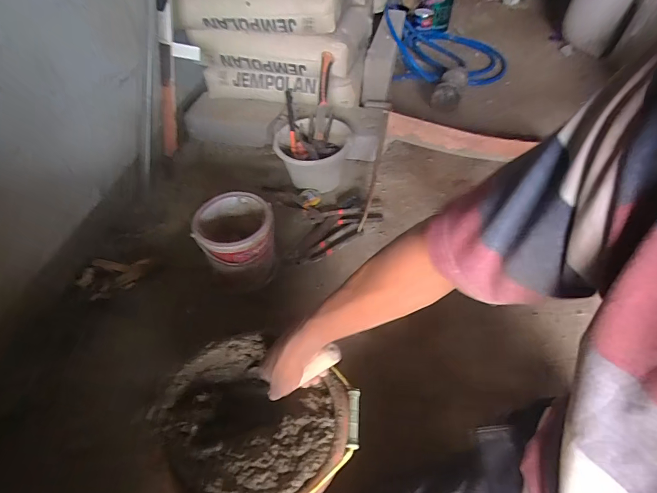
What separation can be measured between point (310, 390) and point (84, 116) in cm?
95.5

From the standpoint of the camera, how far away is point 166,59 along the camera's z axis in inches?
41.11

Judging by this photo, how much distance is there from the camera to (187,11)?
107.7 cm

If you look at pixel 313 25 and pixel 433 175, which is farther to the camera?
pixel 433 175

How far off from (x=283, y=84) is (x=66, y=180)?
713mm

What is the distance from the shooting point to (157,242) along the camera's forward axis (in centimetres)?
104.5

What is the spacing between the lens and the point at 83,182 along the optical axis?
3.299ft

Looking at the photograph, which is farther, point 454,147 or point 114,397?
point 454,147

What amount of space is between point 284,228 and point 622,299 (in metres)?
0.885

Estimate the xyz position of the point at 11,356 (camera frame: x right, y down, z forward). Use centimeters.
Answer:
(-62.8, 21.9, 71.8)

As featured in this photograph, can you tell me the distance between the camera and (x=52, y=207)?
0.957 metres

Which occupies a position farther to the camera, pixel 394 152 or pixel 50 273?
pixel 394 152

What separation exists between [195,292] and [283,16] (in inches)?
31.83

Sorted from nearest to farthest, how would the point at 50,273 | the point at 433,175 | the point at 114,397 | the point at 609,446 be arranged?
1. the point at 609,446
2. the point at 114,397
3. the point at 50,273
4. the point at 433,175

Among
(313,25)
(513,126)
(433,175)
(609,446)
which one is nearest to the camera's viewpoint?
(609,446)

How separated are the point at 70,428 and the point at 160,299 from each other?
0.994 ft

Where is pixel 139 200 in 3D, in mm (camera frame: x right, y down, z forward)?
(-571, -139, 1095)

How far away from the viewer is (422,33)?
5.437 feet

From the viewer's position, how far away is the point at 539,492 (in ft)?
1.167

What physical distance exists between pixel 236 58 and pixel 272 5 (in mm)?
230

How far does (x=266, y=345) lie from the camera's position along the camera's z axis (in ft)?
2.047

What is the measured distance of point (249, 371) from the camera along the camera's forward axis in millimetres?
627

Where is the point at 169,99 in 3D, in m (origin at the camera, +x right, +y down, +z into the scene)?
(-0.483, -0.445, 1.098)
